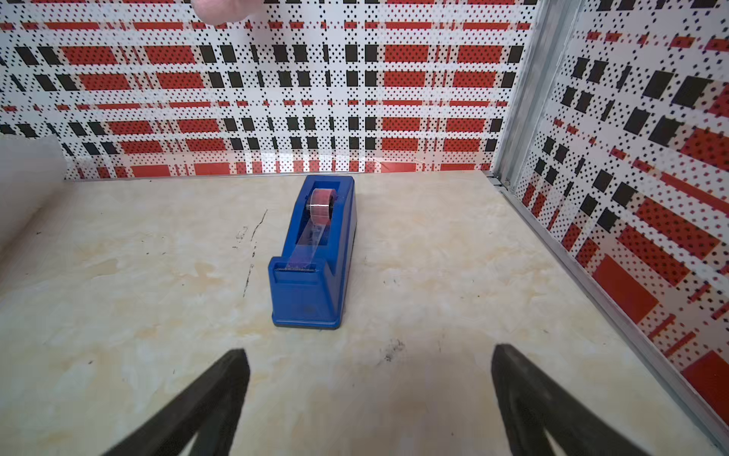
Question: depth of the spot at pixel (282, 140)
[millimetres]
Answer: The estimated depth of the spot at pixel (282, 140) from the camera is 471 millimetres.

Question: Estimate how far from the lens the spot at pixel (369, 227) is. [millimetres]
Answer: The range from the camera to the spot at pixel (369, 227) is 347 millimetres.

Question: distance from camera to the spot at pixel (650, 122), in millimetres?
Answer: The spot at pixel (650, 122) appears at a camera distance of 268 millimetres.

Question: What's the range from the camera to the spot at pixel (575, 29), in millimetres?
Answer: The spot at pixel (575, 29) has a depth from the camera of 343 millimetres.

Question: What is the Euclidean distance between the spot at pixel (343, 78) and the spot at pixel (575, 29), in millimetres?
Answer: The real-world distance between the spot at pixel (343, 78) and the spot at pixel (575, 29) is approximately 329 millimetres.

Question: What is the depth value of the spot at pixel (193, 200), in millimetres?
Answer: The distance from the camera to the spot at pixel (193, 200) is 398 millimetres.

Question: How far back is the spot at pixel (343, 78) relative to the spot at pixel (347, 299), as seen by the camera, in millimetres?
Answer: In this image, the spot at pixel (343, 78) is behind the spot at pixel (347, 299) by roughly 161 millimetres.

